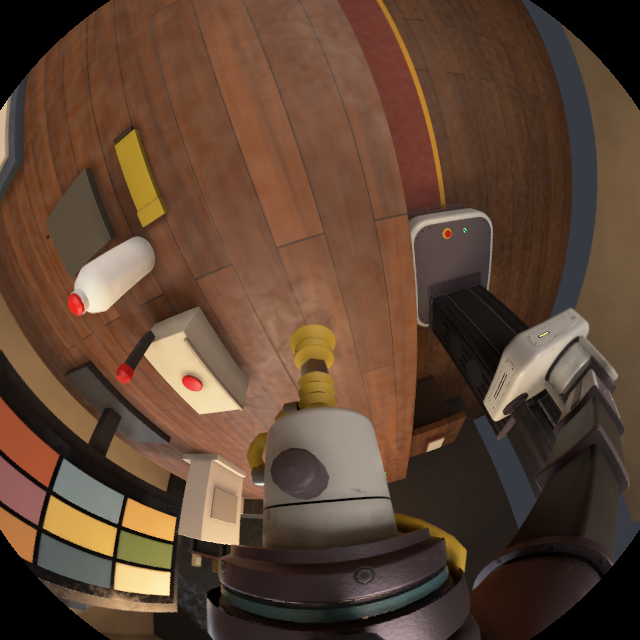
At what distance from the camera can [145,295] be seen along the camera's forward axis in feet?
1.207

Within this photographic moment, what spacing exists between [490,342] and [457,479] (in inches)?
59.52

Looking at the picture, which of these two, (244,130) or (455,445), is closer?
(244,130)

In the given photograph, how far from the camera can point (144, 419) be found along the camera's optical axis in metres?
0.606

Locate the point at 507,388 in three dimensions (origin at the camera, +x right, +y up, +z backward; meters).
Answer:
(0.465, -0.170, -0.421)

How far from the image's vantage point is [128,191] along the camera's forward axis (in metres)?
0.253

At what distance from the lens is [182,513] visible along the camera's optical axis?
1.781 feet

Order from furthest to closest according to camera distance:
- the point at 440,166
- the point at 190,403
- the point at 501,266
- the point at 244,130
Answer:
the point at 501,266 > the point at 440,166 > the point at 190,403 > the point at 244,130

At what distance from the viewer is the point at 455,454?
153.7 cm

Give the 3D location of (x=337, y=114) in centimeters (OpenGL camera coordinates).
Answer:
(2.5, 29.1, -23.5)

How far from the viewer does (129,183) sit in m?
0.237

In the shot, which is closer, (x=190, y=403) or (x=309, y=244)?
(x=309, y=244)

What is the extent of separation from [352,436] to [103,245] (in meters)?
0.498

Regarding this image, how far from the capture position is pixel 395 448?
83.3cm

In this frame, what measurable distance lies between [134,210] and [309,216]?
310 mm

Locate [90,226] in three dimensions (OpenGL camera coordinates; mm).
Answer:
(-428, 175, -250)

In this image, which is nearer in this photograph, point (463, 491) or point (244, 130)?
point (244, 130)

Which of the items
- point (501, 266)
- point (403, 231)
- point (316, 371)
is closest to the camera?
point (316, 371)

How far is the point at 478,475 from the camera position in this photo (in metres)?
1.295

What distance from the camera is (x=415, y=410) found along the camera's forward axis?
1527mm

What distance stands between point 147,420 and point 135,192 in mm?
757

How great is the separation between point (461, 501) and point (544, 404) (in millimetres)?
1485

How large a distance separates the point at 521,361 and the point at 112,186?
89.3cm
